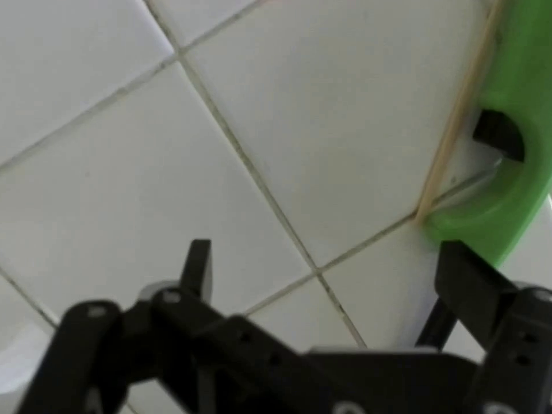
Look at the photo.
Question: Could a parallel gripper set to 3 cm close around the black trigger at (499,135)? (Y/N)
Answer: Y.

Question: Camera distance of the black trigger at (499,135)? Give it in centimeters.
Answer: Around 17.1 cm.

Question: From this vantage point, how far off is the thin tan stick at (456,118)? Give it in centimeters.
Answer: Around 17.9 cm.

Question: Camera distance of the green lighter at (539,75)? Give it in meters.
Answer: Around 0.156 m.

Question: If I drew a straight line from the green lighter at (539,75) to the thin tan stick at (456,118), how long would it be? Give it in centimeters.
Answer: Around 3.2 cm.

